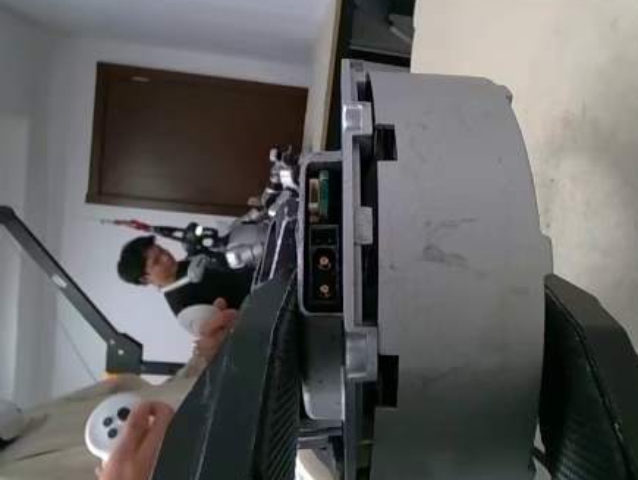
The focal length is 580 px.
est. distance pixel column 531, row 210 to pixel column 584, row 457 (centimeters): 3.3
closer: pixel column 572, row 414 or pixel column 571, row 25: pixel column 572, row 414
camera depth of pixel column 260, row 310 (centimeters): 8.4
